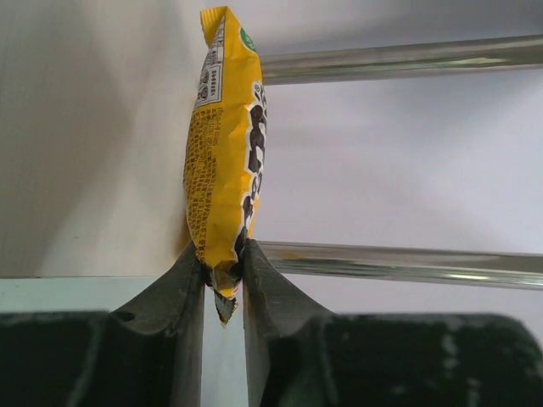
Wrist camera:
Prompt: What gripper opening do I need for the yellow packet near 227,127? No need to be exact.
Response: The real-world width of the yellow packet near 227,127 is close to 3 cm.

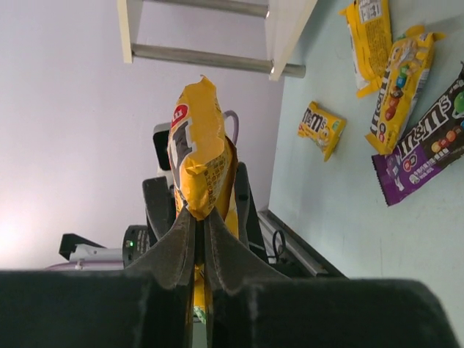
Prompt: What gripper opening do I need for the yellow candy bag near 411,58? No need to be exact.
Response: The real-world width of the yellow candy bag near 411,58 is close to 4 cm.

